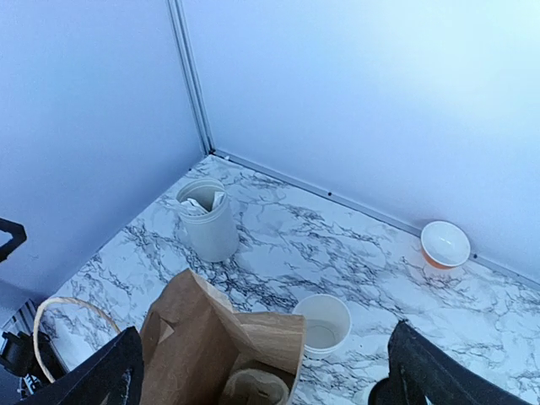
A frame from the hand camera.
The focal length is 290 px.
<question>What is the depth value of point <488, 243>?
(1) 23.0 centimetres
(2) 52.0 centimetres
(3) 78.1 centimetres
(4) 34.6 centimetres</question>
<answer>2</answer>
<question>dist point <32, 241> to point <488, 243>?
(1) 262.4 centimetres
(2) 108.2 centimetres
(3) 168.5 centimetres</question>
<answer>2</answer>
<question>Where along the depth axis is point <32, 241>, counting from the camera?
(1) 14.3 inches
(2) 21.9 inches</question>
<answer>2</answer>
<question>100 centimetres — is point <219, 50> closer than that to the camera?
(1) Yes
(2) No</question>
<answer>1</answer>
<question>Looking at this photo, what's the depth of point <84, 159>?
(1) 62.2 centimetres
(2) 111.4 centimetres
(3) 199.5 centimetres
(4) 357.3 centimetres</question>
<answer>1</answer>
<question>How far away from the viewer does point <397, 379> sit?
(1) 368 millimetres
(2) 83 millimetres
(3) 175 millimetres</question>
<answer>2</answer>
